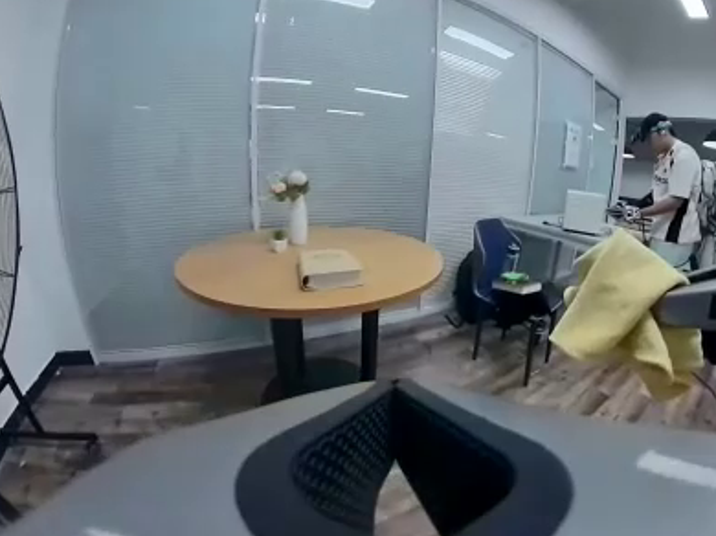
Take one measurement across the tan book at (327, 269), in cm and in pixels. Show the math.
True span: about 15.7 cm
Edge pixels: (300, 269), (360, 269)
Apparent span = 360 - 300 = 60 px
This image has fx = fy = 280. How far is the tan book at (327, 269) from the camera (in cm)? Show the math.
Depth = focal length * true span / apparent span = 280 * 15.7 / 60 = 73.3 cm
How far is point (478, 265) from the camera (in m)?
1.435
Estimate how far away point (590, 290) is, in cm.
19.4
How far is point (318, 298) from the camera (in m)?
0.639
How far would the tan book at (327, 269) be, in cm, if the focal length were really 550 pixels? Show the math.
Depth = focal length * true span / apparent span = 550 * 15.7 / 60 = 143.9 cm
